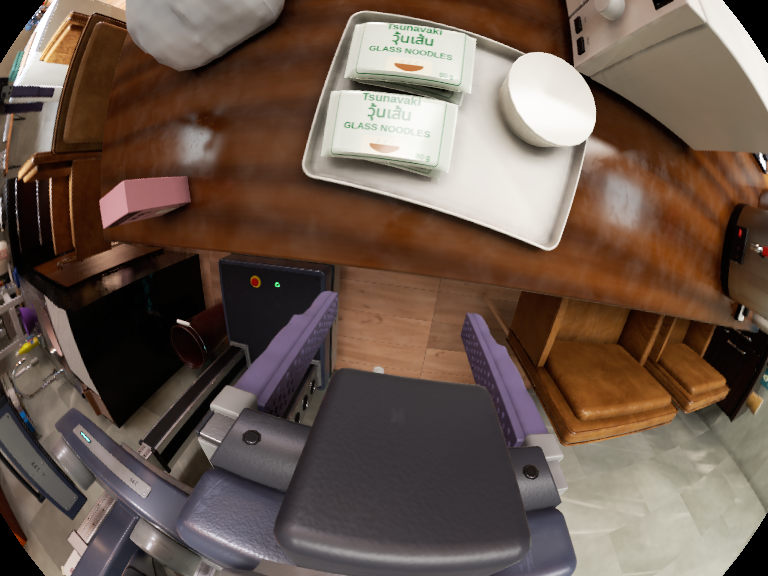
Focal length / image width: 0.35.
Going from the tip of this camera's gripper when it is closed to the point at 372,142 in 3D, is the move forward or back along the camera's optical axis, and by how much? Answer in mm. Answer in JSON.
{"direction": "forward", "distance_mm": 95}

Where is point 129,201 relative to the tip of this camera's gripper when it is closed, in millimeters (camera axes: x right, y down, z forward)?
(-358, -135, 67)

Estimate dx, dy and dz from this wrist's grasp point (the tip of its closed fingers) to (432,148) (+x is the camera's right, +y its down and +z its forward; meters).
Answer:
(0.042, -0.168, 0.092)

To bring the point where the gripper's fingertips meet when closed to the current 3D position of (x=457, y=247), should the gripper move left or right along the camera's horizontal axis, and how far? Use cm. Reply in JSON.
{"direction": "right", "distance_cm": 9.1}

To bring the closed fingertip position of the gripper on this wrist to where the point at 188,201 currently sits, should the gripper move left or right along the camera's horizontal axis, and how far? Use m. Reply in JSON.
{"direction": "left", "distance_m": 0.345}

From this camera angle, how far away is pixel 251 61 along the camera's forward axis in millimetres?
277

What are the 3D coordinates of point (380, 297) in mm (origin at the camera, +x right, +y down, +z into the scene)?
(-16, 43, 1217)

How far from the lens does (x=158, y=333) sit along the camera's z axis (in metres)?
0.96

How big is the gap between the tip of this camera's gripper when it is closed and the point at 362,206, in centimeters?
22.6

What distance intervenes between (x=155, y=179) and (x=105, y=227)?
115 millimetres

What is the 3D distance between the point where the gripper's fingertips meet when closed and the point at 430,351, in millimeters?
1185

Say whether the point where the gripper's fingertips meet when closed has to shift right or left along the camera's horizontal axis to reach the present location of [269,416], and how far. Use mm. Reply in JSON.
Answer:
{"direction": "left", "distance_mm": 39}

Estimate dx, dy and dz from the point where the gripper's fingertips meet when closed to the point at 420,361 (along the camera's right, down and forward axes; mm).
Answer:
(175, 356, 1150)

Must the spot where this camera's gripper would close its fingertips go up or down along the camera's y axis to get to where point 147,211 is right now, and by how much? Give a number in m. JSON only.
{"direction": "up", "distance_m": 0.133}

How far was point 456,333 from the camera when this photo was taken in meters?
1.25

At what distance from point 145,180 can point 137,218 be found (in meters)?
0.08

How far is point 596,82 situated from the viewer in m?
0.24

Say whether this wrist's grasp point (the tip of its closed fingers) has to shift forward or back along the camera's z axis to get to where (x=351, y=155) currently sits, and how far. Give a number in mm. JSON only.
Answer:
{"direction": "forward", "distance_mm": 107}

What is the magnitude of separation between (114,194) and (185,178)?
0.14 m

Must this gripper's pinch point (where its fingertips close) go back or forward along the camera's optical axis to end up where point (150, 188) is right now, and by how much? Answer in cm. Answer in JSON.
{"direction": "forward", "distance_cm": 10.3}
